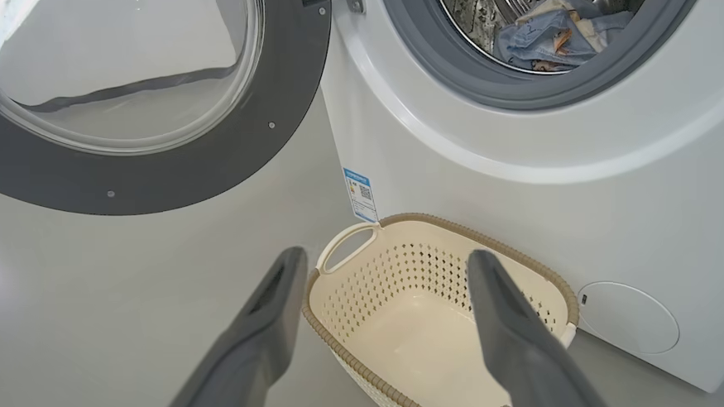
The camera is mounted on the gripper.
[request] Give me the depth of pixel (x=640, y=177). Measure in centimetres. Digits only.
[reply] 33.4
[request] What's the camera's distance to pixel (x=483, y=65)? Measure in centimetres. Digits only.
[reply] 45.8
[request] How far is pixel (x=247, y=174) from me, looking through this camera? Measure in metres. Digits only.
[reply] 0.511
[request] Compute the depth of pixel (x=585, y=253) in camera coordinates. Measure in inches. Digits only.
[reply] 16.4
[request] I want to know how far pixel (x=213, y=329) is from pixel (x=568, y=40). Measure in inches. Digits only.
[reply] 24.2
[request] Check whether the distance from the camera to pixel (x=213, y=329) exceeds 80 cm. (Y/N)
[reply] N
